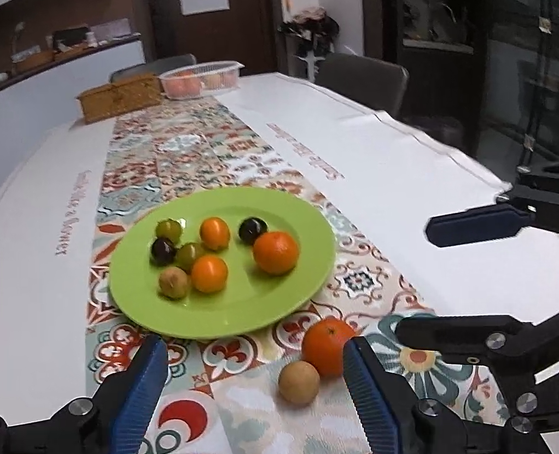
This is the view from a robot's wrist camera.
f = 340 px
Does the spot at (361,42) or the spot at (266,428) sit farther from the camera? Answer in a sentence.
Out of the spot at (361,42) and the spot at (266,428), the one further from the camera is the spot at (361,42).
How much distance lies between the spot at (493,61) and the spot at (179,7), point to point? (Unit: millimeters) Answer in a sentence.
The distance from the spot at (493,61) to the spot at (179,7) is 1970 millimetres.
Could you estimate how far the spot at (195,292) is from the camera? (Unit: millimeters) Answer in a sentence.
The camera sees the spot at (195,292) at a depth of 288 millimetres.
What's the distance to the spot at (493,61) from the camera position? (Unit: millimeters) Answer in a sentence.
The spot at (493,61) appears at a camera distance of 1119 millimetres.
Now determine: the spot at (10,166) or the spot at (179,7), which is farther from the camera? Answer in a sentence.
Ranking the spot at (10,166) and the spot at (179,7) by depth, the farther comes out as the spot at (179,7).
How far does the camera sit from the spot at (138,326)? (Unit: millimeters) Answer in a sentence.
From the look of it, the spot at (138,326) is 264 millimetres from the camera.
